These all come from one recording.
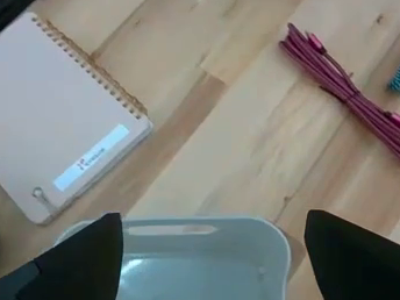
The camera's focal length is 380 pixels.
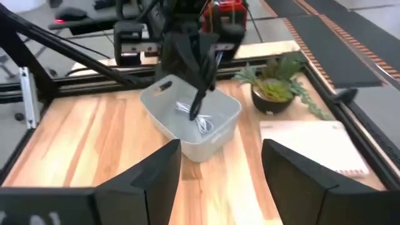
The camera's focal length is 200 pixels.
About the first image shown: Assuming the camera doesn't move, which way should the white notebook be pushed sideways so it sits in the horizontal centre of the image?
right
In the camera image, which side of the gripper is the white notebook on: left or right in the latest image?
right
